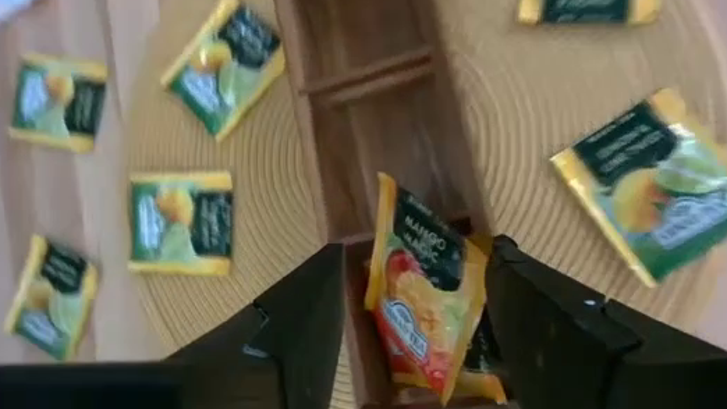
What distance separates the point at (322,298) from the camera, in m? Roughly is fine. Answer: 0.08
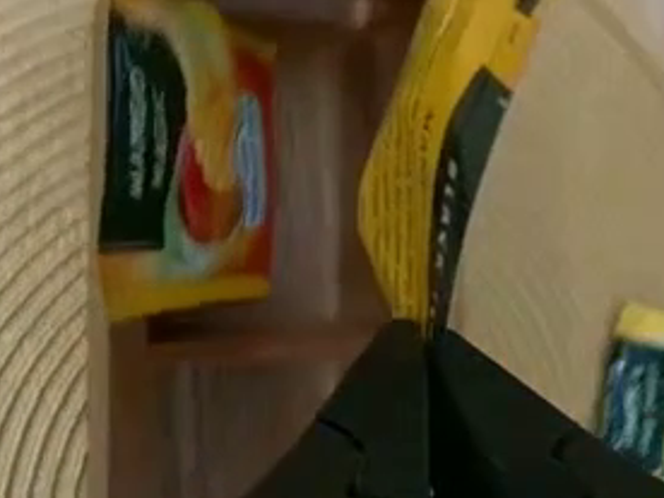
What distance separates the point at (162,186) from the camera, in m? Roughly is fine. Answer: 0.15
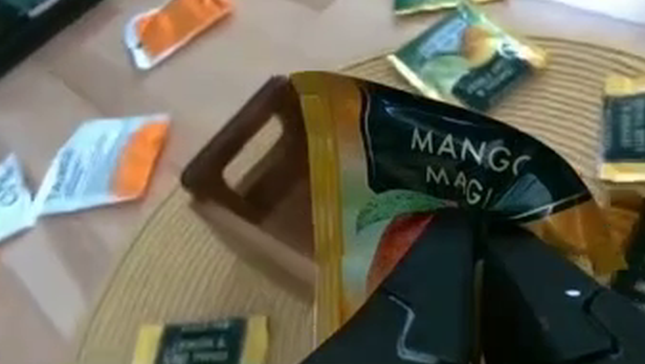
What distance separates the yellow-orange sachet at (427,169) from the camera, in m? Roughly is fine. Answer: 0.10
